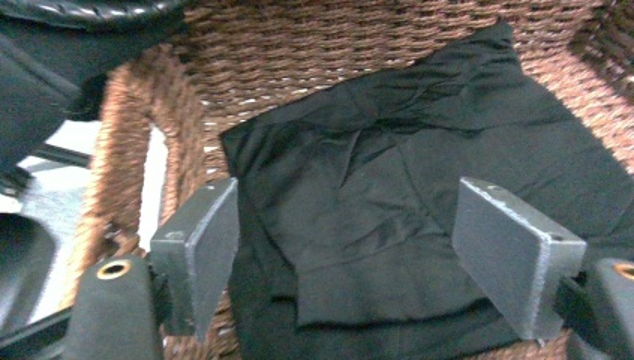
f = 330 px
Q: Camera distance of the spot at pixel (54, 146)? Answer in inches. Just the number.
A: 43.8
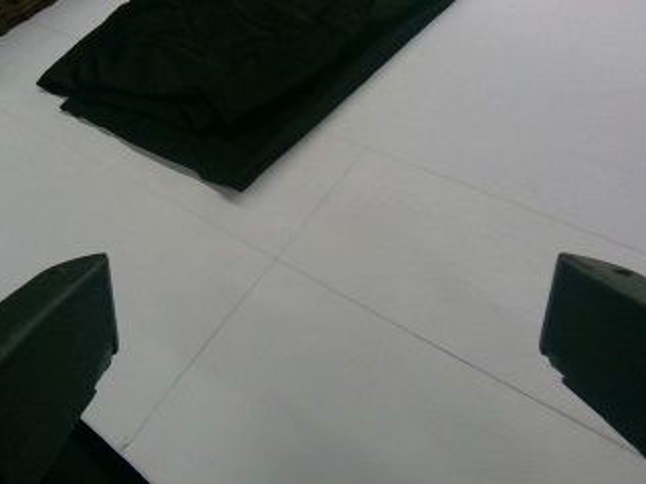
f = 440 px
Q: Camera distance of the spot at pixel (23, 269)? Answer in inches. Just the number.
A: 8.7
